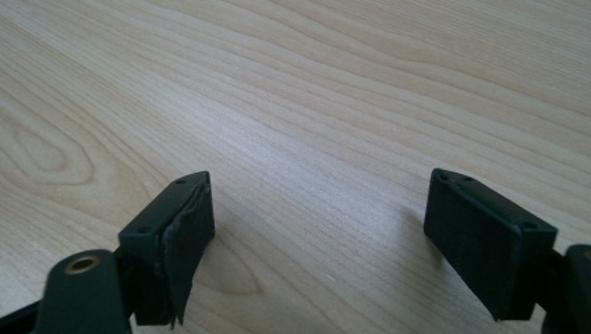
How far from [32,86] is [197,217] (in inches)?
4.92

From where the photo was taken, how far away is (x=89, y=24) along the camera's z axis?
0.531ft

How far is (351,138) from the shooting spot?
126 millimetres

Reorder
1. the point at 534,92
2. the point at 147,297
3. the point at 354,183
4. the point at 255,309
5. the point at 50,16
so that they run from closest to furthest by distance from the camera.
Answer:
the point at 147,297 → the point at 255,309 → the point at 354,183 → the point at 534,92 → the point at 50,16

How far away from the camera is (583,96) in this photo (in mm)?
139

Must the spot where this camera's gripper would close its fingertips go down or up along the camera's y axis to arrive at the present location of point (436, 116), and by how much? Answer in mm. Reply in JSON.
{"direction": "up", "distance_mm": 31}

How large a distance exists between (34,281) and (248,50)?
0.415 ft

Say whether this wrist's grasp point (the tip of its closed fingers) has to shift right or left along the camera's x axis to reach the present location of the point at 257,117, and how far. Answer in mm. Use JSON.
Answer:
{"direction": "left", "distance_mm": 25}

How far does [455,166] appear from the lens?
120 mm

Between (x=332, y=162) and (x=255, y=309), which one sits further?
(x=332, y=162)

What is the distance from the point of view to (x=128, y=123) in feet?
0.42

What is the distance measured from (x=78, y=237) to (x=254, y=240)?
6.2cm

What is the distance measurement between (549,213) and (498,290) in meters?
0.07

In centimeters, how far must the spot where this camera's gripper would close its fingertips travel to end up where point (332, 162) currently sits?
1.5

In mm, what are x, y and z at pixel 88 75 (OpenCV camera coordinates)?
(-98, -44, 143)

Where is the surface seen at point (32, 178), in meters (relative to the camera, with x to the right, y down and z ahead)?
(-0.101, 0.004, 0.116)

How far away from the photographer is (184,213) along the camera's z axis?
7.1 centimetres

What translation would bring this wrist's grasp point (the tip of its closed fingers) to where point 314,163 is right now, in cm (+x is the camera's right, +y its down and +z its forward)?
(-0.1, -1.0, 0.8)

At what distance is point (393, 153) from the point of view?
0.12m

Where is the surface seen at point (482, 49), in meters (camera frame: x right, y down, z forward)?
(0.097, -0.061, 0.154)

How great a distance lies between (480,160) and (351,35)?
0.291 feet

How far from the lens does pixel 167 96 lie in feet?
0.45

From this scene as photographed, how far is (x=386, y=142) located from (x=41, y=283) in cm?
13.3

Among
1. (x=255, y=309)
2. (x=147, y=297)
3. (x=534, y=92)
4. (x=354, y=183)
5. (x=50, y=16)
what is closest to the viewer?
(x=147, y=297)

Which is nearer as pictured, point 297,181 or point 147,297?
point 147,297

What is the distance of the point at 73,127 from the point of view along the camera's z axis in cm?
12.8

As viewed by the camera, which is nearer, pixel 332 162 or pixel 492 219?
pixel 492 219
